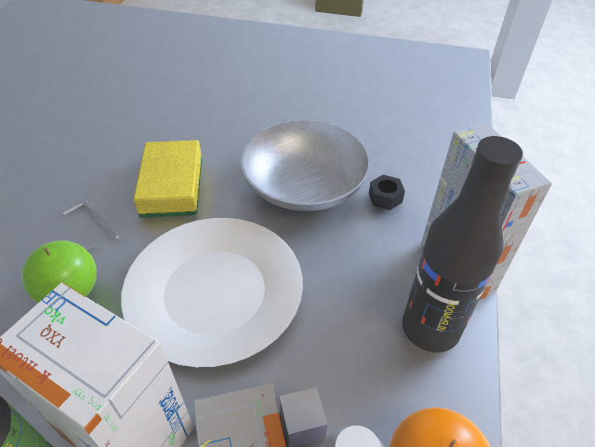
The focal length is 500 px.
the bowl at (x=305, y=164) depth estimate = 67.6cm
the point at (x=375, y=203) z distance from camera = 62.6cm
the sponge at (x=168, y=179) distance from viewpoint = 61.4cm
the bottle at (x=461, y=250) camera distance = 39.0cm
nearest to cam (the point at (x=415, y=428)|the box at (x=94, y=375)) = the box at (x=94, y=375)
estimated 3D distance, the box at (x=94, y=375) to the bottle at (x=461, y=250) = 27.5cm
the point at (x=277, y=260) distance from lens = 55.7cm
